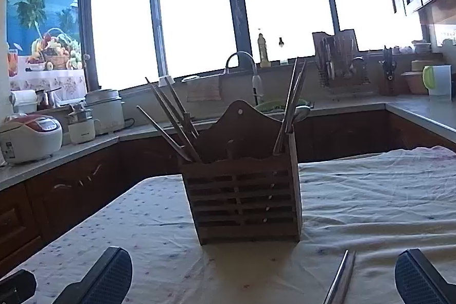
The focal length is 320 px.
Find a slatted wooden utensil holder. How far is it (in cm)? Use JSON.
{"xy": [247, 198], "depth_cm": 40.4}
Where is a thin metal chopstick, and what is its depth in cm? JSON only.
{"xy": [333, 288], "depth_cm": 29.1}
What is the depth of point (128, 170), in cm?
171.2
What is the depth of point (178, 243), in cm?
43.6
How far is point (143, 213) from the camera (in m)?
0.57
